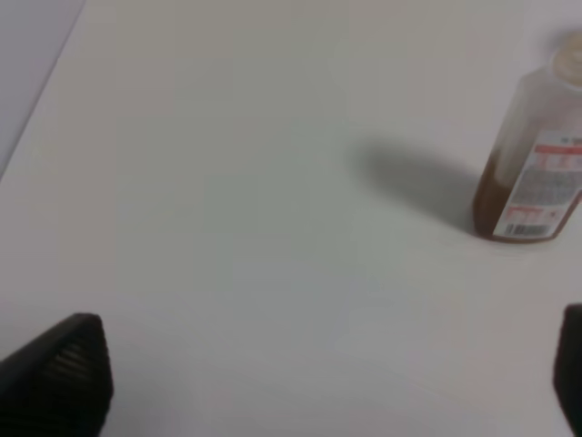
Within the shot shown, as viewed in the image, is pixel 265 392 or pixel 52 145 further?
pixel 52 145

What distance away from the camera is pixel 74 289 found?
386 mm

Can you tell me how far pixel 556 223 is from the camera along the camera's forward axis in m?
0.379

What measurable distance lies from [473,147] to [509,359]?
18.5cm

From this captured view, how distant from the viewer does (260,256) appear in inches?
15.63

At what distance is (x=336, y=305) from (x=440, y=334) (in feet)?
0.223

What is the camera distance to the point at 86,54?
0.551m

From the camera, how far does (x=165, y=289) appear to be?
1.256 ft

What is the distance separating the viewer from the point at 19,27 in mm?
480

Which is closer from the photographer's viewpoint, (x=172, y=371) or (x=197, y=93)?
(x=172, y=371)

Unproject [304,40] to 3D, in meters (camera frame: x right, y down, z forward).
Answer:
(0.014, -0.173, 0.552)

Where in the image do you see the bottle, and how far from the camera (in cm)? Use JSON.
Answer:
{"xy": [535, 155], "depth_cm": 33.5}

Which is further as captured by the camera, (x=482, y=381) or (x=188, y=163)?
(x=188, y=163)

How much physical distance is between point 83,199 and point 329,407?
0.819 feet

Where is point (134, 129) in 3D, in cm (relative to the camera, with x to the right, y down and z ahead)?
(-13.6, -7.4, 48.4)

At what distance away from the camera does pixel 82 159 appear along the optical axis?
1.523 feet

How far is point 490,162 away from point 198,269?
0.701ft

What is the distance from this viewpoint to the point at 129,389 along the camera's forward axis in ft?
1.111
